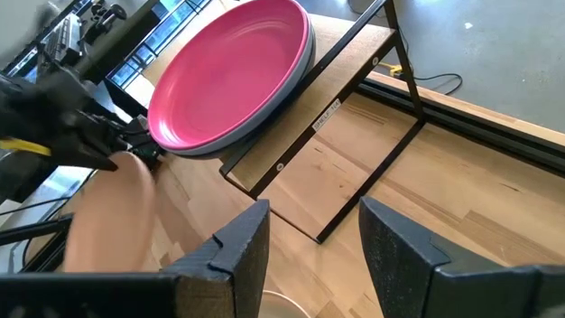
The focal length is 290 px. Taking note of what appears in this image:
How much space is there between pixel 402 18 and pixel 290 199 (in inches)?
71.49

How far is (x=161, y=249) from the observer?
1.608ft

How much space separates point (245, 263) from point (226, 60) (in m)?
0.315

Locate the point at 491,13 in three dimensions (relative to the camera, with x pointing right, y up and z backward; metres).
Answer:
(1.083, 0.755, -1.484)

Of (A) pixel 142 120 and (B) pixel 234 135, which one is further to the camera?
(A) pixel 142 120

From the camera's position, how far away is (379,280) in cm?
8.5

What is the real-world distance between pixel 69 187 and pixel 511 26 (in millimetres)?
1918

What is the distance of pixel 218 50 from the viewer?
1.159ft

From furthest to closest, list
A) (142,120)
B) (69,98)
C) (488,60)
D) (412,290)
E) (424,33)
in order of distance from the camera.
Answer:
(424,33), (488,60), (142,120), (69,98), (412,290)

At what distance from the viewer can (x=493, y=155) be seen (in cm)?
30.7

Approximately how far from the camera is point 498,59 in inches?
52.37

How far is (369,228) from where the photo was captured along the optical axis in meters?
0.091

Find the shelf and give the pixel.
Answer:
[328, 97]

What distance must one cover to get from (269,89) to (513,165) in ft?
0.853

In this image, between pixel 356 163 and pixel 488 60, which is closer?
pixel 356 163

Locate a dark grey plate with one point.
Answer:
[291, 83]

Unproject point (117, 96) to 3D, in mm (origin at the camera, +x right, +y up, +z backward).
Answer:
(-643, 245, -1145)

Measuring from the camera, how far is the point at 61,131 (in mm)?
356

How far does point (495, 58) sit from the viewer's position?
1.341m
